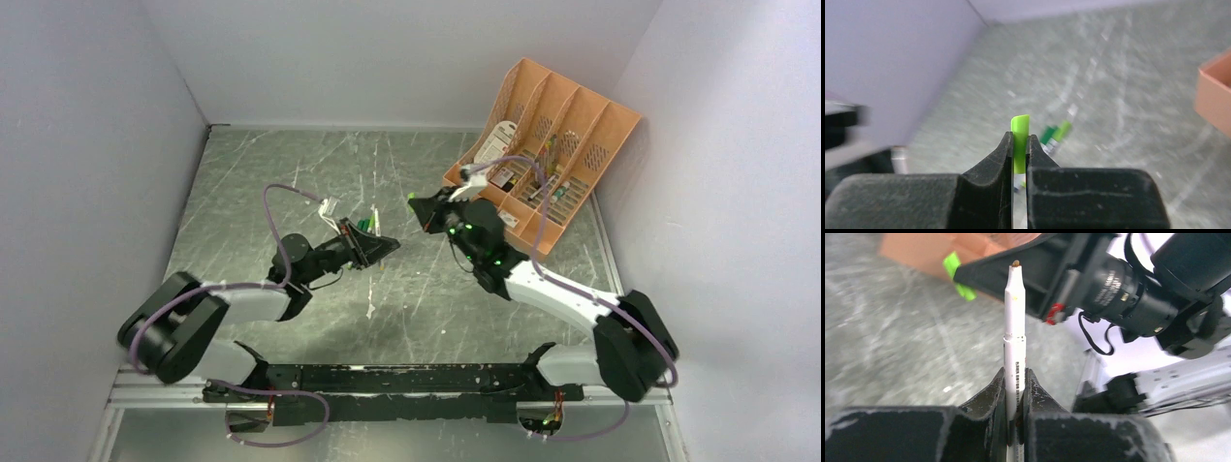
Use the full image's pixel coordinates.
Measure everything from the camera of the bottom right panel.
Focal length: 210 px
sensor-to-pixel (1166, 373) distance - 0.418 metres
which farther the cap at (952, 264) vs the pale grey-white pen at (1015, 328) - The cap
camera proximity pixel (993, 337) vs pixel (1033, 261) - Pixel (1033, 261)
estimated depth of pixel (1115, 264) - 0.176 metres
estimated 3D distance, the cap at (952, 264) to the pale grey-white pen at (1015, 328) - 0.116 metres
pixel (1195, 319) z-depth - 0.203 metres
